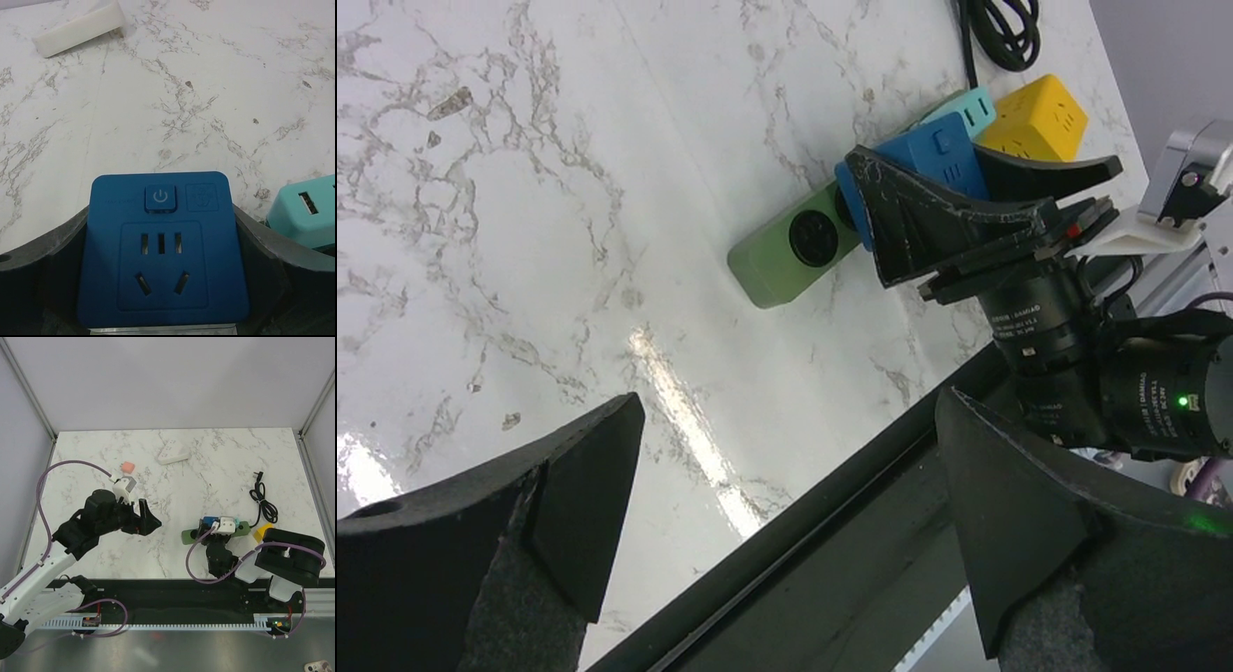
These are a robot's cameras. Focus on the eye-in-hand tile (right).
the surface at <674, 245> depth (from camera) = 13.3in
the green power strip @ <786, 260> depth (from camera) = 13.4in
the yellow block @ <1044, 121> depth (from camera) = 17.2in
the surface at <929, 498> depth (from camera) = 16.7in
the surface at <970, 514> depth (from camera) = 4.7in
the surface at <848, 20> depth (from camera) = 16.5in
